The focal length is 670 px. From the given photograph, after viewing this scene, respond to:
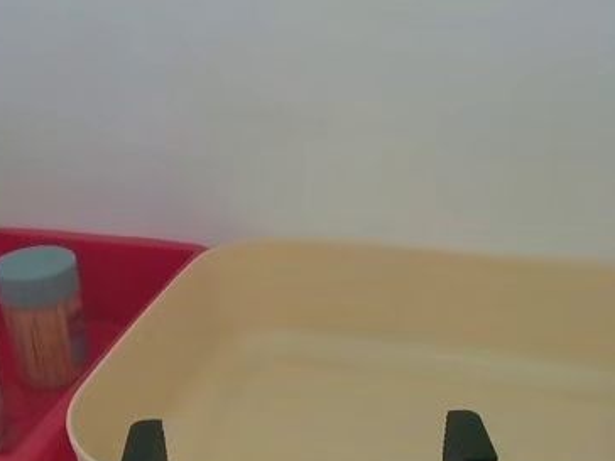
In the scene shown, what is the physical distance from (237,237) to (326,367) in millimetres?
113

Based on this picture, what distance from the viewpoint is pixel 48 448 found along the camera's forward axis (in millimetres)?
262

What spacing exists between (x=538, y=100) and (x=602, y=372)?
0.602 ft

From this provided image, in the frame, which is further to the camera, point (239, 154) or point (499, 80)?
point (239, 154)

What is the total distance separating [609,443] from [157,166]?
34.0 centimetres

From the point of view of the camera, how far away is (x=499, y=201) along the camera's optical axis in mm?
442

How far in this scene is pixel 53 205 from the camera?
49.7 centimetres

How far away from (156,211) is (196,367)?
0.408 ft

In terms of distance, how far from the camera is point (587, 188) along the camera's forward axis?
430 mm

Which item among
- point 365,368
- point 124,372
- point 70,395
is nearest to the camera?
point 70,395

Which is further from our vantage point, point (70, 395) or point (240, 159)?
point (240, 159)

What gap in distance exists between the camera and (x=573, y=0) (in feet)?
1.302

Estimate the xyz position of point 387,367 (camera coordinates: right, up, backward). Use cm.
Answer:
(5.5, -9.4, -45.4)

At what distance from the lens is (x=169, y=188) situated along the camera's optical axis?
18.77 inches

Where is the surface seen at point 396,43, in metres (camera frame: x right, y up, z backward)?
(0.053, 0.113, -0.420)

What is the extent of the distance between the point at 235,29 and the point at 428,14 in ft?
0.390

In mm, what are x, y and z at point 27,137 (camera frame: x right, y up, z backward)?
(-204, 67, -482)

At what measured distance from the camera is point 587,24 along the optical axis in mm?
400

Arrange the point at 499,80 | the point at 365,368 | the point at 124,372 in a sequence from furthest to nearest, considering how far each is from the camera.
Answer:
the point at 365,368 → the point at 499,80 → the point at 124,372

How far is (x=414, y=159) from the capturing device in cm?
44.1

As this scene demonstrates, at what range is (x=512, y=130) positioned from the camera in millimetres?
426

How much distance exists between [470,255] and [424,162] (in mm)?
68

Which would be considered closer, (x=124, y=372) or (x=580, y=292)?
(x=124, y=372)
